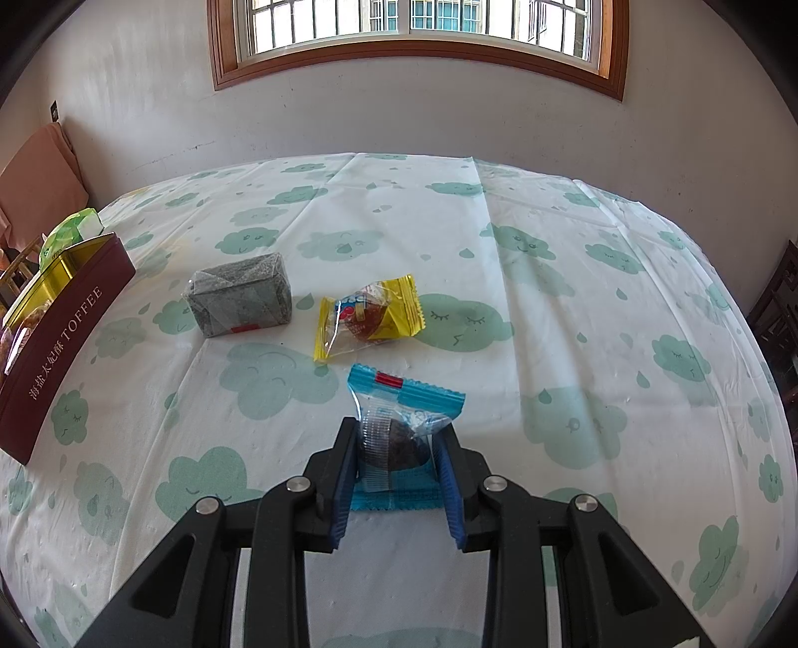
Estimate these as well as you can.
Q: If the arm on the image's right takes whichever of the two is further right, which does it take, the yellow-wrapped candy at (383, 311) or the grey block at (248, 293)?
[A] the yellow-wrapped candy
[B] the grey block
A: A
Q: A person stands opposite the camera, facing it. Is 'reach right from the yellow-wrapped candy at (383, 311)' the right advice for getting the grey block at (248, 293)?
[A] no
[B] yes
A: B
Q: After turning the picture upside down, would the grey block at (248, 293) end up nearer the top edge than the blue-wrapped snack at (400, 412)?
[A] no
[B] yes
A: A
